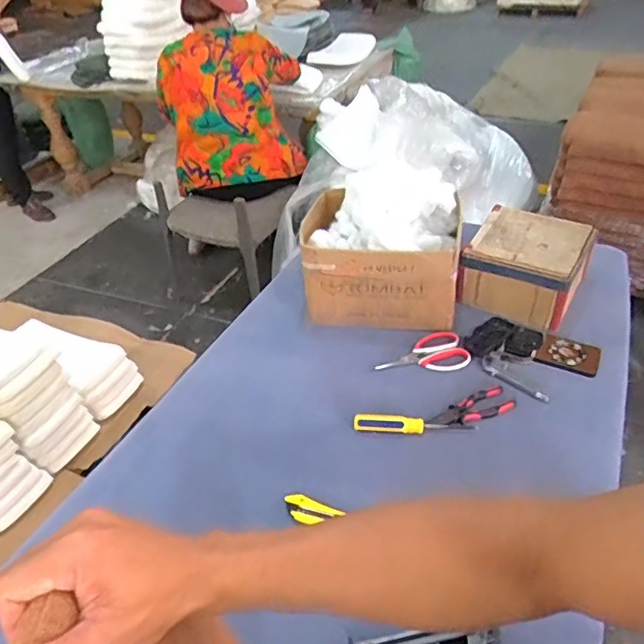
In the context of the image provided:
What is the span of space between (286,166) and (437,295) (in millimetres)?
1440

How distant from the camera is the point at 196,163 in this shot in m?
2.30

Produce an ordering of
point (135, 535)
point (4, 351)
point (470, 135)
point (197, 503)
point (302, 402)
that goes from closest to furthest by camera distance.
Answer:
point (135, 535)
point (197, 503)
point (302, 402)
point (4, 351)
point (470, 135)

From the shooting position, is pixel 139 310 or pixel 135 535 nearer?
pixel 135 535

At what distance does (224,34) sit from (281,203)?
67.0cm

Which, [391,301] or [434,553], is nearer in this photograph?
[434,553]

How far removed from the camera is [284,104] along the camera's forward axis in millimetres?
2515

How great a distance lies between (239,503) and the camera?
86.1 centimetres

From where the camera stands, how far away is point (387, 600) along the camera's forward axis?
14.00 inches

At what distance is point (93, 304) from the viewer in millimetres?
2636

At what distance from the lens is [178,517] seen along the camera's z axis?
87.7 centimetres

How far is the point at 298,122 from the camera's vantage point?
253.7cm

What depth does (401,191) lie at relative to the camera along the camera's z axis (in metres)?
1.12

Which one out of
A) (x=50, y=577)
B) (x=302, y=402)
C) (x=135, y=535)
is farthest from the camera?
(x=302, y=402)

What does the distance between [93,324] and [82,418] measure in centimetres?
57.9

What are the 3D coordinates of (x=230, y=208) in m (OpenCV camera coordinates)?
(-0.343, -0.428, 2.115)

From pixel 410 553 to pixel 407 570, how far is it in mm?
11

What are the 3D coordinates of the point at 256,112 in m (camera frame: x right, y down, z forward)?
(-0.254, -0.817, 2.191)

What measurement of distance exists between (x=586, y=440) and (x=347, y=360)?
0.43 m

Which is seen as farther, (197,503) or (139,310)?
(139,310)

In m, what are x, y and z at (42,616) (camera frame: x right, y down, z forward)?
(-0.146, 0.154, 0.295)

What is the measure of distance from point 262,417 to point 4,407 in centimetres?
90.3

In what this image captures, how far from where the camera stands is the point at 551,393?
98.4 cm
